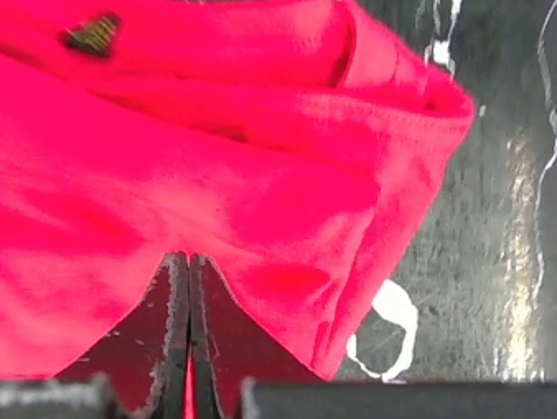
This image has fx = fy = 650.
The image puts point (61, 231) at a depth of 196 mm.
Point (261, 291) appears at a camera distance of 203 mm.
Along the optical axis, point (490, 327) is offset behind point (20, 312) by 34 mm.
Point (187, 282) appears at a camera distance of 124 mm.
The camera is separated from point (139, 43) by 204 mm.
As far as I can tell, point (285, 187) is 194 mm from the camera.
